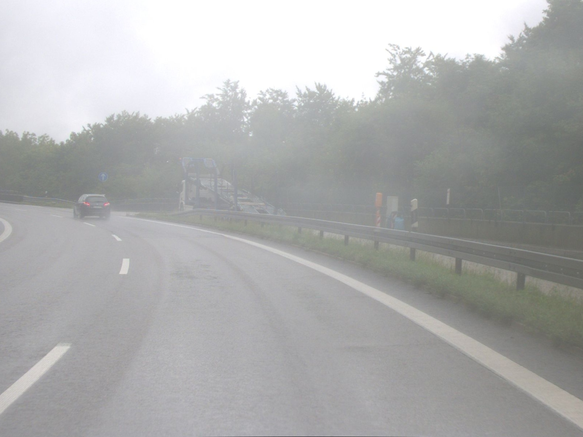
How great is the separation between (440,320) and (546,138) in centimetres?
3638

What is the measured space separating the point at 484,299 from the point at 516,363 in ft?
15.3

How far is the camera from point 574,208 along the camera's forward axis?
165 feet

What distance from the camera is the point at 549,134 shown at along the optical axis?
166 feet

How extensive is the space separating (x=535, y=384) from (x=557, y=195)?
135 ft

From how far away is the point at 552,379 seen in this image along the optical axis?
34.6ft

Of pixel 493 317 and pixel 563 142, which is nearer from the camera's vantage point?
pixel 493 317

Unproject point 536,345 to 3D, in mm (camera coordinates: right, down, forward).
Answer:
(2530, 1304, 12871)

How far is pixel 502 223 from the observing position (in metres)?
44.9

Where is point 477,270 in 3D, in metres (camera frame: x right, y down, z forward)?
(3.12, 0.86, 20.86)

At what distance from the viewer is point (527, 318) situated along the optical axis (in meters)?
14.2

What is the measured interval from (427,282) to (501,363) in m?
8.89

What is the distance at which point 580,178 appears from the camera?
4877cm

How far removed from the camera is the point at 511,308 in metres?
14.8

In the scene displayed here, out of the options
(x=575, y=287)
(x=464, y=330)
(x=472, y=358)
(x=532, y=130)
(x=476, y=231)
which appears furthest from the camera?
(x=532, y=130)

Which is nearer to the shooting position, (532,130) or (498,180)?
(532,130)

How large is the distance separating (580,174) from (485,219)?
5.18m

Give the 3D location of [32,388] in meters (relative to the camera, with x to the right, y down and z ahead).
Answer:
(-2.06, 1.35, 9.98)

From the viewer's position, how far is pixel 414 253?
2519cm

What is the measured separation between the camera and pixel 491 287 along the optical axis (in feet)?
58.6

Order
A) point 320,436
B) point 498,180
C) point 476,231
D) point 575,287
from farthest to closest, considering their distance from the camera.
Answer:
1. point 498,180
2. point 476,231
3. point 575,287
4. point 320,436

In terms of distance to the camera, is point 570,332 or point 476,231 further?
point 476,231

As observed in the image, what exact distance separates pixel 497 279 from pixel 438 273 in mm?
1462
